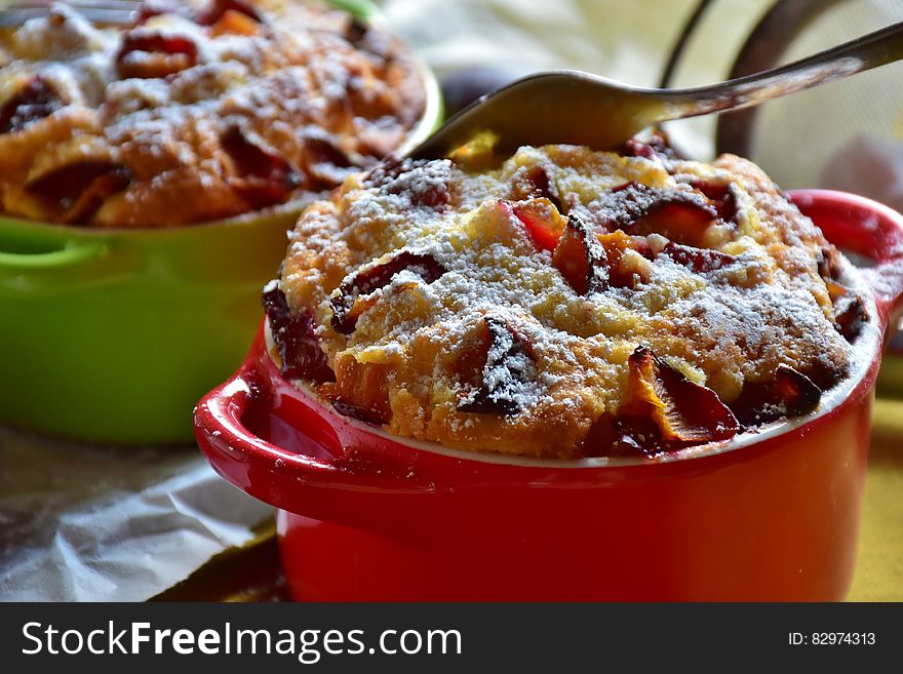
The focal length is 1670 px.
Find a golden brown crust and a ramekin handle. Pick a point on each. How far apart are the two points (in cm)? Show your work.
Golden brown crust: at (559, 310), depth ≈ 27.4 cm
Ramekin handle: at (295, 464), depth ≈ 26.4 cm
Offset across the image ≈ 4.9 cm
Depth offset = 27.4 - 26.4 = 1.0 cm
Straight-line distance = √(offset across the image² + depth offset²) = √(4.9² + 1.0²) = 5.0 cm
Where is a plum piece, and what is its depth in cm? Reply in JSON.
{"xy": [669, 408], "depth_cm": 26.0}
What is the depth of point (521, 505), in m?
0.257
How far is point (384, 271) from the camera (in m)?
0.282
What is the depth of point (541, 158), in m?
0.300
